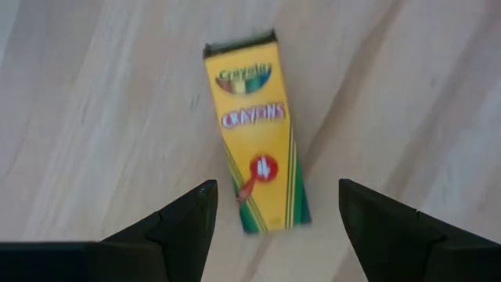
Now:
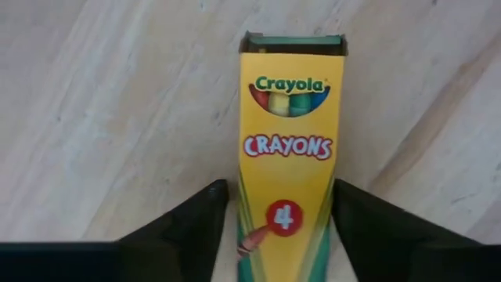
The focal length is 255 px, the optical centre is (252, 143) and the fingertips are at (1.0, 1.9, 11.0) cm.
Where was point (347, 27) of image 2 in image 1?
[275, 22]
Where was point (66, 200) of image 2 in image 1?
[96, 181]
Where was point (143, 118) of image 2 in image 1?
[142, 116]
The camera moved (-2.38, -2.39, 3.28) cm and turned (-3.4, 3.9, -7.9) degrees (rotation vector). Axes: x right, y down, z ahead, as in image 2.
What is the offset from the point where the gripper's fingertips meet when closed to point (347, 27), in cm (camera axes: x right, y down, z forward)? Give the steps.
Same point in image 1: (275, 22)
Lens distortion: small
Without the rotation = (275, 22) rotated by (3.4, -3.9, 7.9) degrees = (276, 7)
Shift in x = 276 - 347 = -71 px
Pixels from centre = 276 - 252 = 24 px
Depth = (focal length · move right - pixels from centre · move ahead) / shift = (255 · (-2.38) - 24 · 3.28) / (-71) = (-606.9 - 78.72) / (-71) = -685.62 / (-71) = 9.7 cm
Right of the camera = (x - centre x) · depth / focal length = (347 - 252) · 9.7 / 255 = 3.6 cm
Down from the camera = (y - centre y) · depth / focal length = (27 - 143) · 9.7 / 255 = -4.4 cm
From the fingertips = (right, down, depth) - fingertips = (3.6, -4.4, 9.7) - (1.0, 1.9, 11.0) = (2.6, -6.3, -1.3) cm
Between the fingers? no
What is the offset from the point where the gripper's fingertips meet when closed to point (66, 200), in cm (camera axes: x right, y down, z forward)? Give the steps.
Same point in image 1: (96, 181)
Lens distortion: small
Without the rotation = (96, 181) rotated by (3.4, -3.9, 7.9) degrees = (69, 143)
Shift in y = 143 - 200 = -57 px
Pixels from centre = 143 - 143 = 0 px
Depth = (focal length · move down - pixels from centre · move ahead) / shift = (255 · (-2.39) - 0 · 3.28) / (-57) = (-609.45 - 0) / (-57) = -609.45 / (-57) = 10.7 cm
Right of the camera ≈ -8.0 cm
Down from the camera ≈ 2.4 cm
From the fingertips = (right, down, depth) - fingertips = (-8.0, 2.4, 10.7) - (1.0, 1.9, 11.0) = (-9.0, 0.5, -0.3) cm
Between the fingers? no
